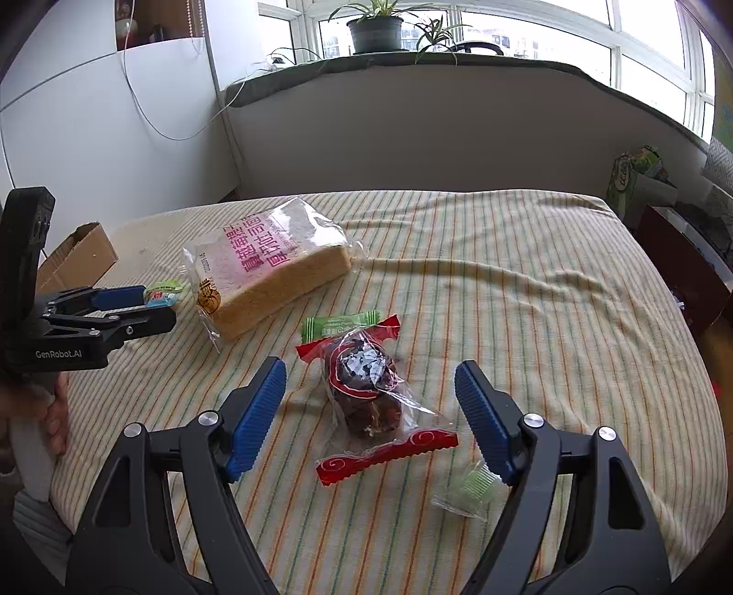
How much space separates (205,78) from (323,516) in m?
0.919

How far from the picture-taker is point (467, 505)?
0.280 feet

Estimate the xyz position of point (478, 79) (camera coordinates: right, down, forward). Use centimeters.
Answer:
(24.7, -46.6, 46.3)

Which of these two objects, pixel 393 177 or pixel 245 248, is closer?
pixel 245 248

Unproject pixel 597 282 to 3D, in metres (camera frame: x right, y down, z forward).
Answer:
(0.173, -0.005, 0.161)

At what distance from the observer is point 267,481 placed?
0.331 ft

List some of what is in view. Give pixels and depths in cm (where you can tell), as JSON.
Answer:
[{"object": "small clear green packet", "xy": [470, 488]}, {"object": "cardboard box", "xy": [78, 256]}, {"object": "green candy", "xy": [341, 323], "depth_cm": 16.5}]

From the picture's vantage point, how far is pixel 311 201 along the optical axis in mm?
300

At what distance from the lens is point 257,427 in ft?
0.257

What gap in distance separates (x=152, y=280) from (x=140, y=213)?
1.294 ft

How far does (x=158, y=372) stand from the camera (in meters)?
0.149

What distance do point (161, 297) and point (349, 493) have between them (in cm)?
19.6

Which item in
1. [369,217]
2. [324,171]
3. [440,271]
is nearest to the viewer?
[440,271]

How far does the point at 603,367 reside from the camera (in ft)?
0.383

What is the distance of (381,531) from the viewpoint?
0.083m

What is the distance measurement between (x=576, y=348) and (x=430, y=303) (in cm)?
9.8

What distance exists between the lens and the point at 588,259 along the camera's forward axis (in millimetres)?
180

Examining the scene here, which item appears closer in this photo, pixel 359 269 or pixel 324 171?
pixel 359 269
